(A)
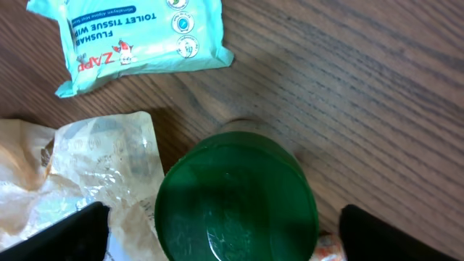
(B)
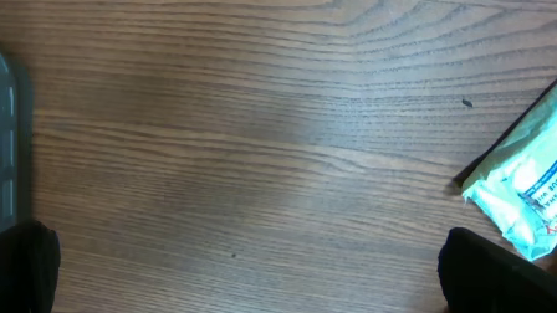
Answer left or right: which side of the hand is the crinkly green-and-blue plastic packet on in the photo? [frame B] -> Right.
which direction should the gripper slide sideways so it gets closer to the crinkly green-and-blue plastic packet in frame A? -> Left.
